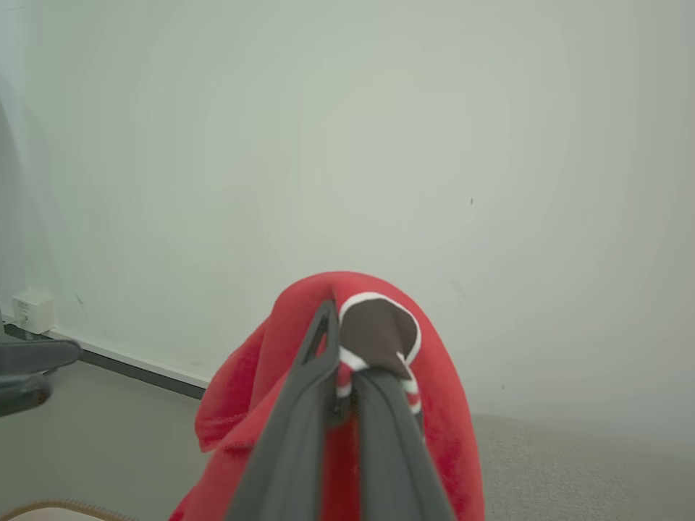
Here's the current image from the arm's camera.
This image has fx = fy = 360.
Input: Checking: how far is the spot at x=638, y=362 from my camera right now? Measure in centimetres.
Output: 60.8 cm
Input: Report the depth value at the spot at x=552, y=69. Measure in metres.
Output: 0.551 m
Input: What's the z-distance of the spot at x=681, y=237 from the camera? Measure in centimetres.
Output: 55.2 cm
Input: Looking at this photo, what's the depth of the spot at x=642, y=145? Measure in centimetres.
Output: 54.1 cm
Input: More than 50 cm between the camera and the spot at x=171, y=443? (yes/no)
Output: yes
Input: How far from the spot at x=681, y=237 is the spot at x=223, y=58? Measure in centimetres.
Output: 85.3 cm
